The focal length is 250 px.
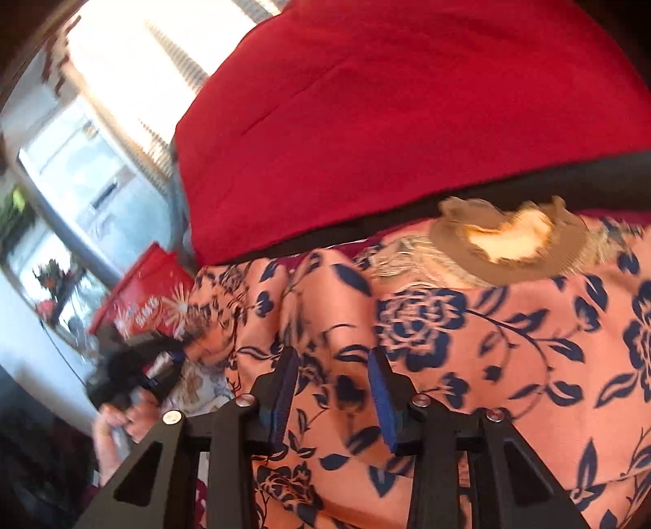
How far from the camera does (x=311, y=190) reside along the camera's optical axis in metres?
0.328

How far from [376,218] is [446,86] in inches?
7.28

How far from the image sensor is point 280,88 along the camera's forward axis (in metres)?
0.297

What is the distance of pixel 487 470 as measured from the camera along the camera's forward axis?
4.5 cm

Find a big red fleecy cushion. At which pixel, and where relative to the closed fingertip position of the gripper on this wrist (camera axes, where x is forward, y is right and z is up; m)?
(407,101), offset (0.084, 0.086, 0.243)

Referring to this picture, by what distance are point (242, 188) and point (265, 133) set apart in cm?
10.8

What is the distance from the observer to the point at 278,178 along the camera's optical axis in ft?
1.154

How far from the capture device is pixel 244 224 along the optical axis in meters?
0.424

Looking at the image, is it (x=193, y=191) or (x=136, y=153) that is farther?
(x=136, y=153)

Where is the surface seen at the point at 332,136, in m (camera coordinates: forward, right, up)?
(0.281, 0.004, 0.193)

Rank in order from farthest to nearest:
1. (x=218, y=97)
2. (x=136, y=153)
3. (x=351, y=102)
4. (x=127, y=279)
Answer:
1. (x=136, y=153)
2. (x=127, y=279)
3. (x=218, y=97)
4. (x=351, y=102)

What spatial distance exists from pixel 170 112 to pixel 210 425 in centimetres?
110.1

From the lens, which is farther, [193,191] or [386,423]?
[193,191]

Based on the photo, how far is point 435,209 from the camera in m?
0.242

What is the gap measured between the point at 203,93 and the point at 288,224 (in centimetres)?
42.7

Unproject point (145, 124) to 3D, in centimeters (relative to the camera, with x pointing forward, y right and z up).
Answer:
(70.0, -81.3, 71.6)

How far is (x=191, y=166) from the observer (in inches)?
19.12

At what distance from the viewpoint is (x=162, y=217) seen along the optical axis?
1.057 metres

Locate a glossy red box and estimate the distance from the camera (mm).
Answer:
(142, 296), 506 mm
